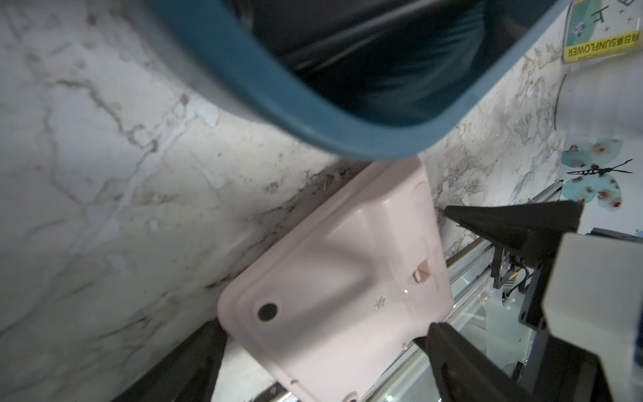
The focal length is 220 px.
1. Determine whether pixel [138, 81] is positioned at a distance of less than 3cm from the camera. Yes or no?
no
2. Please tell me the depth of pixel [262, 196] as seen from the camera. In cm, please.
9.7cm
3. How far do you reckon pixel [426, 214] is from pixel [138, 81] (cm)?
12.4cm
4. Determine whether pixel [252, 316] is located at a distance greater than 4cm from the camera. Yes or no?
yes
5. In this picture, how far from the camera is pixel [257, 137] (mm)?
91mm
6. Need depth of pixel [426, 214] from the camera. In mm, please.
114mm
